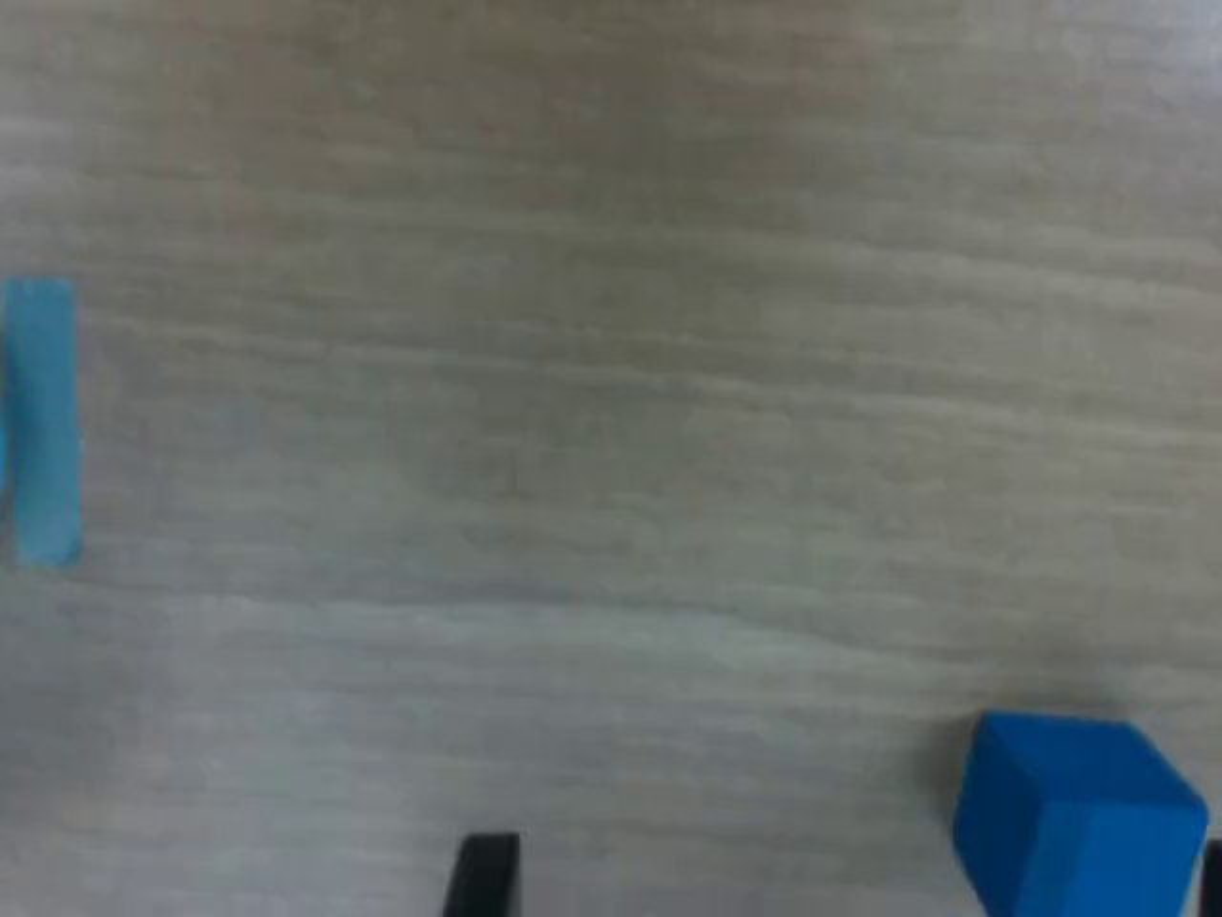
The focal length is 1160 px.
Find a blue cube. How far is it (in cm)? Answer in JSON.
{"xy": [1079, 822], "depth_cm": 16.5}
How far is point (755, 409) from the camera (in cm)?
17.2
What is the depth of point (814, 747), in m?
0.190
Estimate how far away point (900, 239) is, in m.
0.164
